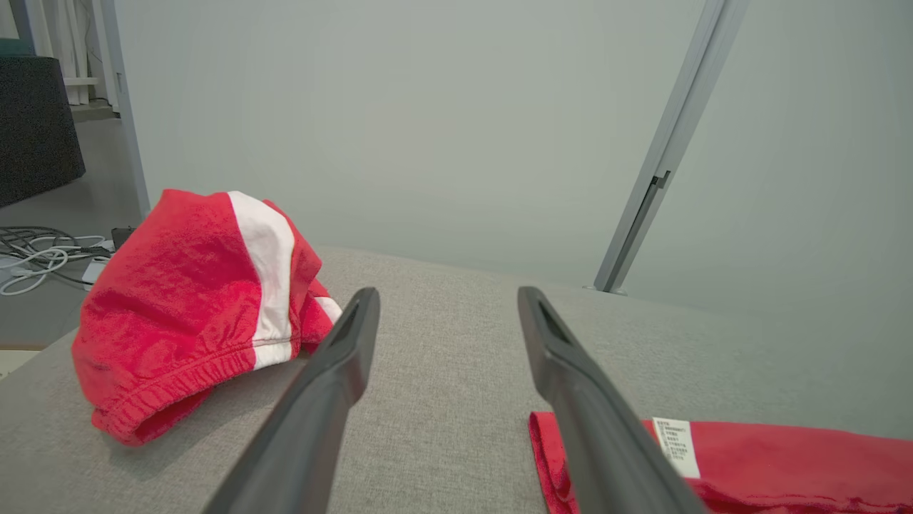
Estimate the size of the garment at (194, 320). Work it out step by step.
Actual size ≈ 10.4 cm
Edge pixels: (141, 224), (227, 379)
Apparent size = √((227 - 141)² + (379 - 224)²) = 177 px
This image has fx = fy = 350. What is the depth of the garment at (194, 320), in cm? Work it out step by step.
Distance from the camera = focal length · actual size / apparent size = 350 · 10.4 / 177 = 20.6 cm
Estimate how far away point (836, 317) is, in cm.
80.0
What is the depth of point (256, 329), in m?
0.21
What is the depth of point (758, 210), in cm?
69.0
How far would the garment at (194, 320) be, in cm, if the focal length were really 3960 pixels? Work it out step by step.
Distance from the camera = focal length · actual size / apparent size = 3960 · 10.4 / 177 = 232.7 cm
